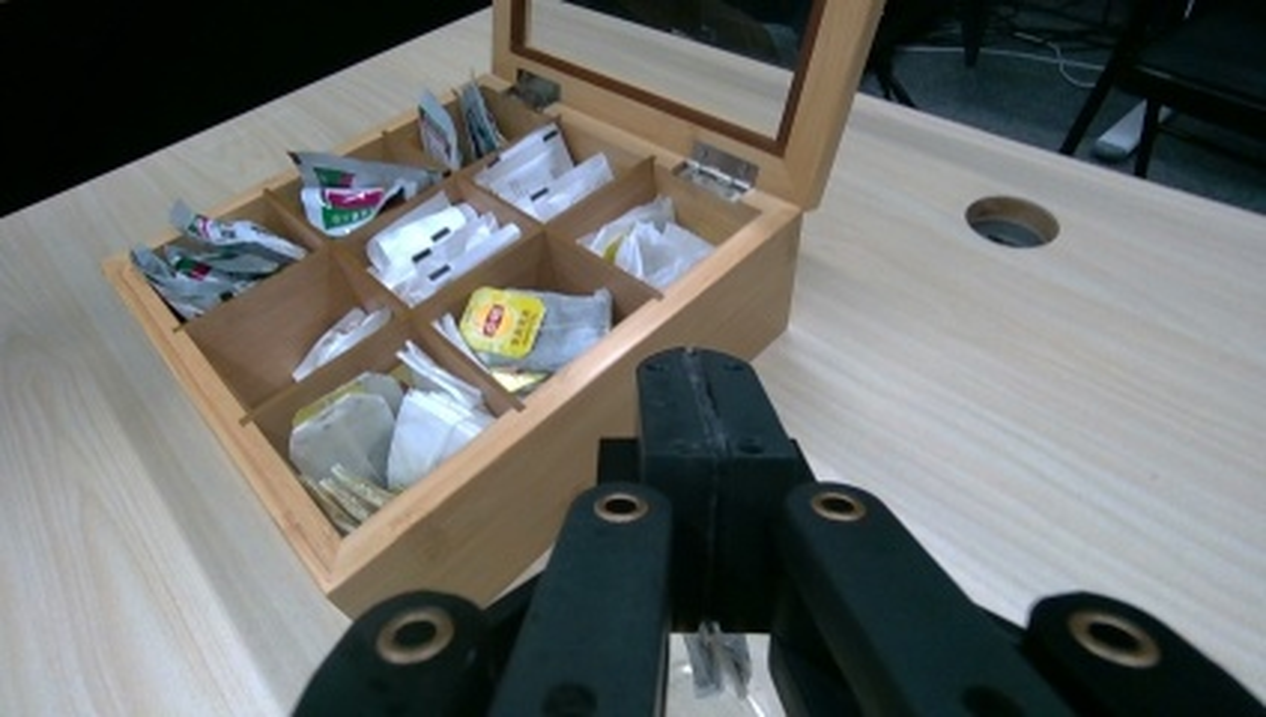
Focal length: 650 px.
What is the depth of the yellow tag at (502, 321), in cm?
27.5
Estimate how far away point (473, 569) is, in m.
0.23
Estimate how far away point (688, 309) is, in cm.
25.0
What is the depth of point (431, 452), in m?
0.24
